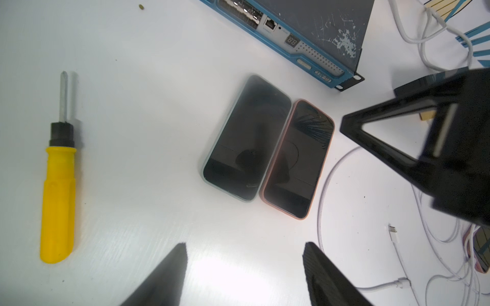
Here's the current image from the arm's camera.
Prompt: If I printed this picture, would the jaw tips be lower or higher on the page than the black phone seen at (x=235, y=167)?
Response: lower

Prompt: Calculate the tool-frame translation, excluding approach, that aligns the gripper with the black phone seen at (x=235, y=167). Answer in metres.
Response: left 0.010 m and down 0.020 m

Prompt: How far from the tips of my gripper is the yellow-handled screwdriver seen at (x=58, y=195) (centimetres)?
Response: 17.0 cm

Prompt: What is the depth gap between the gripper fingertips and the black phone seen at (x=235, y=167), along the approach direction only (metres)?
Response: 0.113 m

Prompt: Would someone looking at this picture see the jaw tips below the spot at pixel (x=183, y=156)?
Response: yes

